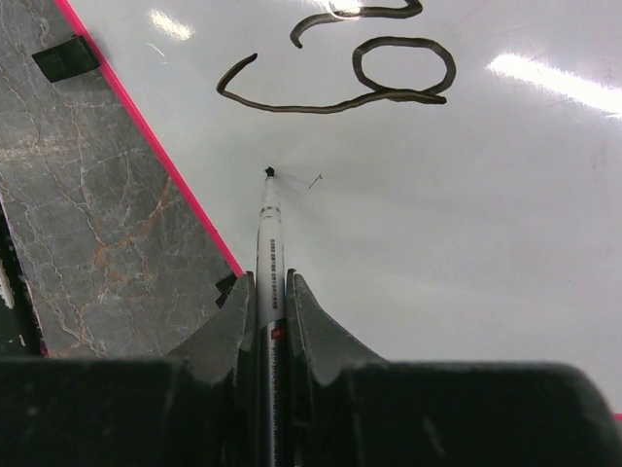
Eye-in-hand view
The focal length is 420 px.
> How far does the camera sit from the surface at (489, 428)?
Approximately 3.2 centimetres
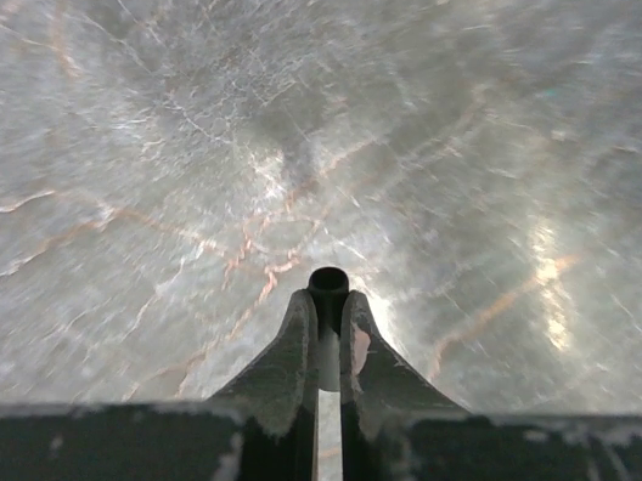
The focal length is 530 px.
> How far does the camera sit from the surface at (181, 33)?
Approximately 16.1 centimetres
